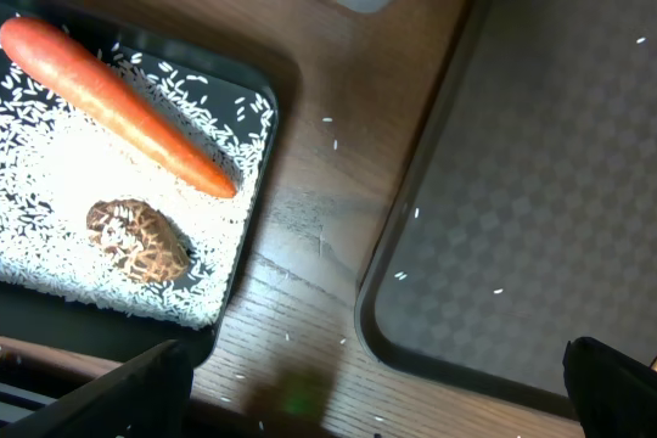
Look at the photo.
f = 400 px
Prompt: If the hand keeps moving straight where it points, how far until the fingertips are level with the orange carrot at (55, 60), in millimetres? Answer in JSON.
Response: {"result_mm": 151}

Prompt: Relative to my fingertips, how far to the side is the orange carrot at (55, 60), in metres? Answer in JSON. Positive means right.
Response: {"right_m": -0.170}

